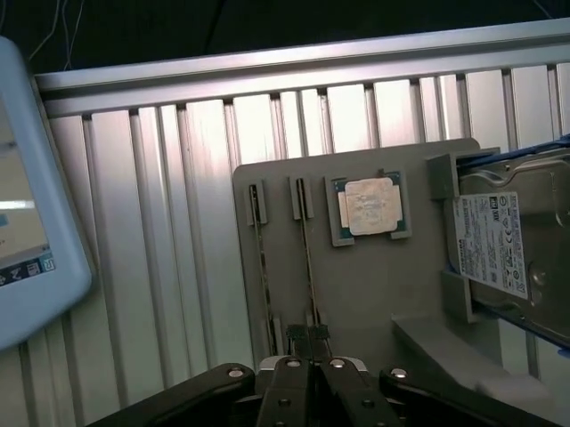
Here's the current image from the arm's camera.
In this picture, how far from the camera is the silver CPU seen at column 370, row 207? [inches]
10.9 in
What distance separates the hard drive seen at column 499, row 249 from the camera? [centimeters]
21.7 cm
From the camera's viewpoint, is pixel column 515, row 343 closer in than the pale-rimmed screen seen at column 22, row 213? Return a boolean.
false
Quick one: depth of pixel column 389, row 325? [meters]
0.293 m
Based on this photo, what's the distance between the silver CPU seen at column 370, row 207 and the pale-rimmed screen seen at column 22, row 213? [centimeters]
26.6 cm
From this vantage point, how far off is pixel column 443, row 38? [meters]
0.296 m
